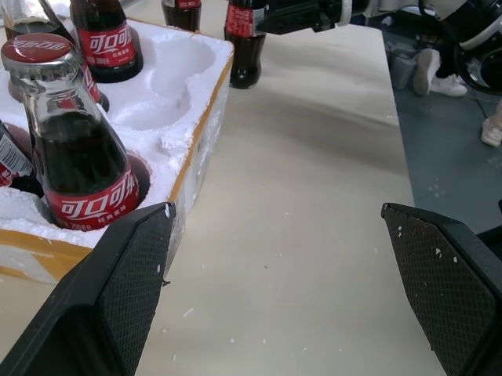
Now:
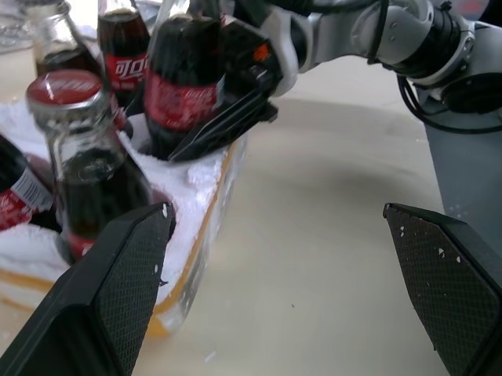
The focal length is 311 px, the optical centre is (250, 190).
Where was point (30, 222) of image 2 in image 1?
[10, 185]
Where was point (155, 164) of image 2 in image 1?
[130, 132]
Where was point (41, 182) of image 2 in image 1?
[19, 149]
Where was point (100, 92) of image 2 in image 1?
[71, 53]
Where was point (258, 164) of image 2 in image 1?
[234, 139]
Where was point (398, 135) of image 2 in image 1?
[369, 111]
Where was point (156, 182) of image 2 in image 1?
[131, 148]
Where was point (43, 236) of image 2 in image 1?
[23, 197]
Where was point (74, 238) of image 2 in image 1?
[53, 196]
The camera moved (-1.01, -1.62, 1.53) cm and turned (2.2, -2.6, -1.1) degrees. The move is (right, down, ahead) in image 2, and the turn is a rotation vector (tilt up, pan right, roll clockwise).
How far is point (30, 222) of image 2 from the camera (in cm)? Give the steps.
In image 1: (10, 185)
Lens distortion: too large to triangulate
Estimated depth ~ 16.9 cm
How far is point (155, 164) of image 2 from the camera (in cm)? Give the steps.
In image 1: (130, 132)
Lens distortion: small
Without the rotation = (130, 132) rotated by (-2.2, 2.6, 1.1) degrees = (148, 143)
Disparity in y = 143 - 164 = -21 px
Pixels from centre = 143 - 190 = -47 px
Depth = (focal length * move down - pixels from centre * move ahead) / disparity = (311 * (-1.62) - (-47) * 1.53) / (-21) = (-503.82 - (-71.91)) / (-21) = -431.91 / (-21) = 20.6 cm
